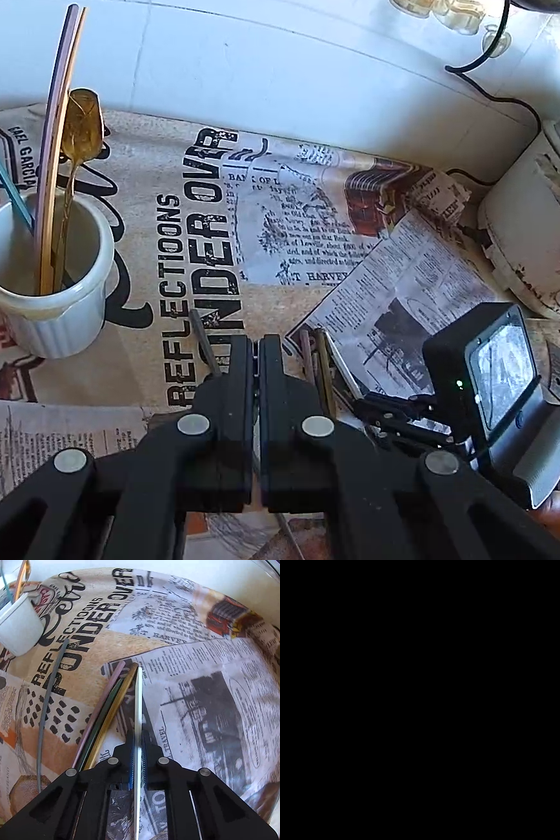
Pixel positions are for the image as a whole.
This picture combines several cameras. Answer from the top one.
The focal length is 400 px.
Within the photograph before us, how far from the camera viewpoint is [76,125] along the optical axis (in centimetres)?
21.1

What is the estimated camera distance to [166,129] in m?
0.352

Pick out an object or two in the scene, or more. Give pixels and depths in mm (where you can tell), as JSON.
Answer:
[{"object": "gold spoon", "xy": [81, 136], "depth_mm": 214}, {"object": "white cup", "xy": [60, 323]}]

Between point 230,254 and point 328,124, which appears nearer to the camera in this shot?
point 230,254

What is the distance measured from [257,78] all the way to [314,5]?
9.7cm

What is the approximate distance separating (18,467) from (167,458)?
22.5cm

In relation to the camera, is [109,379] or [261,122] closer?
[109,379]

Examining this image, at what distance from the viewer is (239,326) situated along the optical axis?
33.7cm

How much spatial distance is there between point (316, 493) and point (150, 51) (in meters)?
0.369

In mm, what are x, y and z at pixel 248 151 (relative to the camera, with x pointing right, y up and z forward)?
(-32, 135, 403)

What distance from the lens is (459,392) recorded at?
20.2cm

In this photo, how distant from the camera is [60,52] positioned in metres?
0.186

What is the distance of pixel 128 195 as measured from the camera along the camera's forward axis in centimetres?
36.5

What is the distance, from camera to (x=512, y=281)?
0.497 m

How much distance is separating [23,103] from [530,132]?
698 mm

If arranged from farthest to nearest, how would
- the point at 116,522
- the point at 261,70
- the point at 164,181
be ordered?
the point at 164,181 > the point at 261,70 > the point at 116,522

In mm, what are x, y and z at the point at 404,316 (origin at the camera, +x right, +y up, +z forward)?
(135, -41, 414)

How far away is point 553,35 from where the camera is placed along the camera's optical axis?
1.166ft
